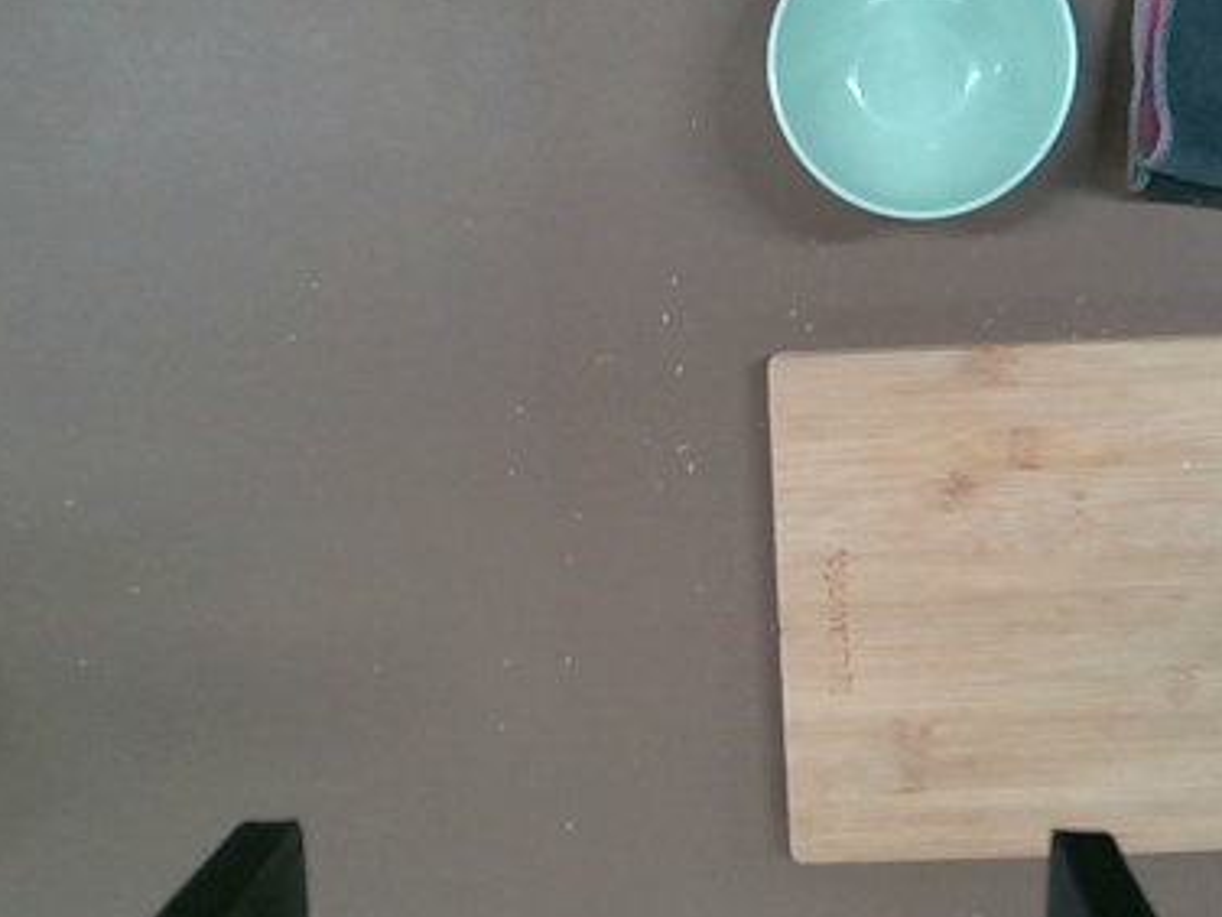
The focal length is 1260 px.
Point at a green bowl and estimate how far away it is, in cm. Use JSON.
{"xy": [918, 63], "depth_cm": 52.7}
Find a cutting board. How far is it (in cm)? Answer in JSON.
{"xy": [1041, 609], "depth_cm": 56.2}
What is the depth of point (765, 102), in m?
0.544
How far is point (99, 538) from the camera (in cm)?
58.5
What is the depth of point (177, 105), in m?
0.552
